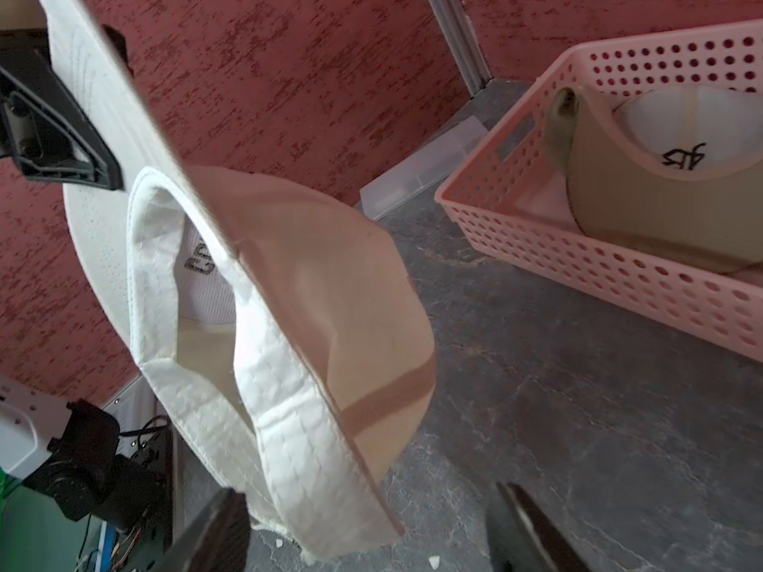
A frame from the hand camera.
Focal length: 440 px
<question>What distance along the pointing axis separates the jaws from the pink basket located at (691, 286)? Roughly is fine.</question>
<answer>Looks like 18 cm.</answer>
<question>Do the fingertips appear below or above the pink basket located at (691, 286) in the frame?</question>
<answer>In the frame, the fingertips are below the pink basket located at (691, 286).</answer>
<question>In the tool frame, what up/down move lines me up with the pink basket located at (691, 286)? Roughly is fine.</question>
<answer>The gripper should go 5 cm down.</answer>
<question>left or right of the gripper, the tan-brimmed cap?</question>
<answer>Right, that's it.</answer>
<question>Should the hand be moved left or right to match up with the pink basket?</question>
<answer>Right, that's it.</answer>
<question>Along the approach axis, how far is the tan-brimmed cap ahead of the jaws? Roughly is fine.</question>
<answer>The tan-brimmed cap: 29 cm.</answer>
